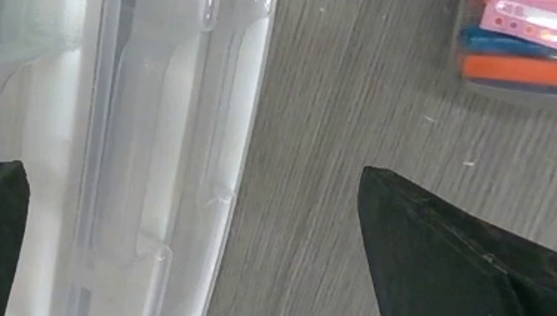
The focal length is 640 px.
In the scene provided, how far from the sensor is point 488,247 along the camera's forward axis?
0.099 metres

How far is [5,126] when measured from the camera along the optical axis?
14.3cm

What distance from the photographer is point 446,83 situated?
0.855 feet

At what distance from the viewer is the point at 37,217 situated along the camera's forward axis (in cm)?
15.5

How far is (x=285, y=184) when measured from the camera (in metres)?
0.295

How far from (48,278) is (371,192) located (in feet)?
0.272

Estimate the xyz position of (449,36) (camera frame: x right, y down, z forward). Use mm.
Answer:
(66, -48, 256)

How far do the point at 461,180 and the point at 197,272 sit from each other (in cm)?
13.3

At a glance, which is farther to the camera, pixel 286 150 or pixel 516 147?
pixel 286 150

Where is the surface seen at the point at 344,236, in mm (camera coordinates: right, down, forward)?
(28, 34, 291)

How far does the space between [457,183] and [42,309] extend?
17.2 centimetres

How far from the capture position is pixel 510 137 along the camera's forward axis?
0.846 feet

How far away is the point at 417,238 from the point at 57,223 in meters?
0.088

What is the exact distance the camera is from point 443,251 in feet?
0.340

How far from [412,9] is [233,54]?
0.248 ft

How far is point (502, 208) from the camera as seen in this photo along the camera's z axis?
26.6 centimetres

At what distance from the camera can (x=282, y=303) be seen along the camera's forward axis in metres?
0.310

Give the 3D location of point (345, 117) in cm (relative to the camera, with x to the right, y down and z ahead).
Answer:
(2.8, -1.8, 27.7)

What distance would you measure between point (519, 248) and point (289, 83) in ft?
0.626
